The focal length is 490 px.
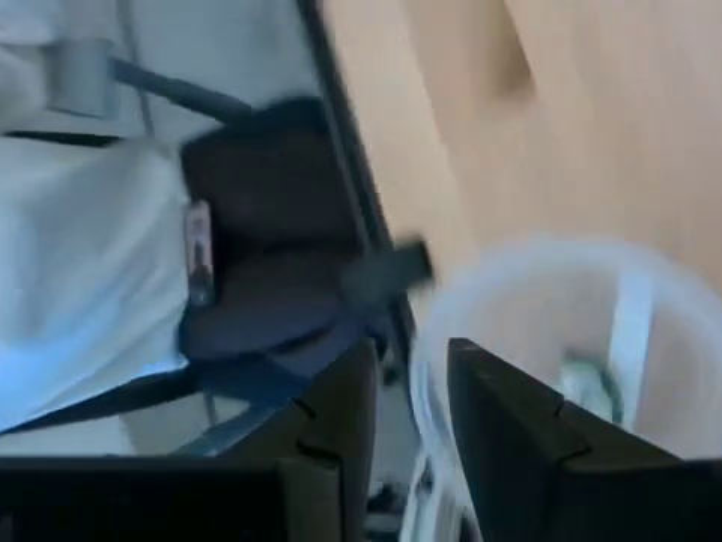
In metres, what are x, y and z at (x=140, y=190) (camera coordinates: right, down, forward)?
(-0.262, -0.096, 0.578)

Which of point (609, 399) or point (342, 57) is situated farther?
point (342, 57)

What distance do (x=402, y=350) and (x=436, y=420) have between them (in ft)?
0.13

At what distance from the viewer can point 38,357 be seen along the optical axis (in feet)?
1.58

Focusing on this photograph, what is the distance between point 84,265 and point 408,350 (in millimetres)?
421

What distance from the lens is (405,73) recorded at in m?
0.24

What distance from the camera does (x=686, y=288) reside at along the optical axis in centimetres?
16.9

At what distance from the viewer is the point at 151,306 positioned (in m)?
0.57

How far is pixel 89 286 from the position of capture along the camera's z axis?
0.52m

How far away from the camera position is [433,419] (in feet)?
0.79

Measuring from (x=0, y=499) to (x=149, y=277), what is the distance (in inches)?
22.91

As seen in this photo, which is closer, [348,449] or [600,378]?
[348,449]

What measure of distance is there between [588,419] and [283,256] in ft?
1.69

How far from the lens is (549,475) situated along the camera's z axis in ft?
0.19

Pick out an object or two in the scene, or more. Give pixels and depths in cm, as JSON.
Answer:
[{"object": "packet", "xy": [585, 383], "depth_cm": 18.6}]

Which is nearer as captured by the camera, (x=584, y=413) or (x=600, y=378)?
(x=584, y=413)

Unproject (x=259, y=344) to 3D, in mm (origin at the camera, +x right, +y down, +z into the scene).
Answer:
(-124, 89, 596)

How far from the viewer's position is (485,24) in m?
0.21
